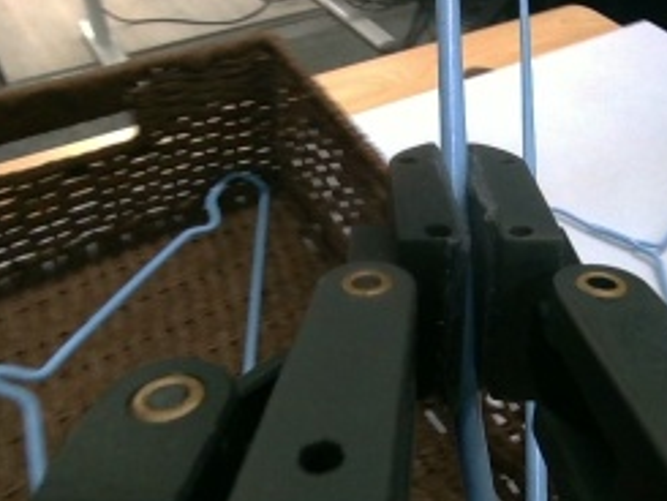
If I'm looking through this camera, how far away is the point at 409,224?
approx. 0.090 m
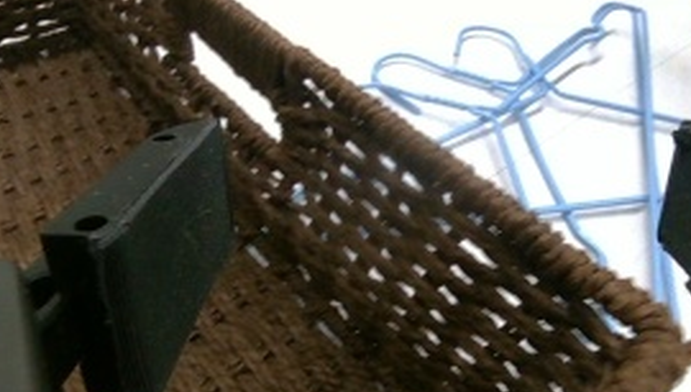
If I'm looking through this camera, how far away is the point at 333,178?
approx. 0.199 m
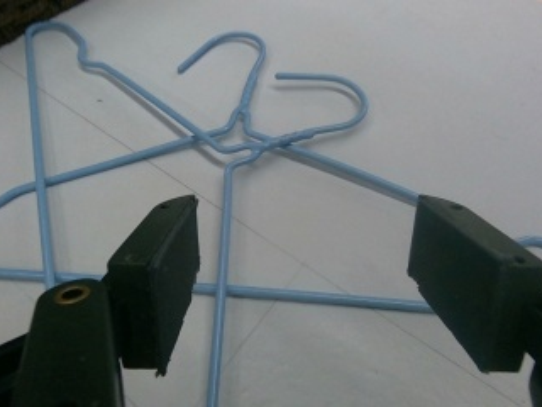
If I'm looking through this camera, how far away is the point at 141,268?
approx. 0.070 m
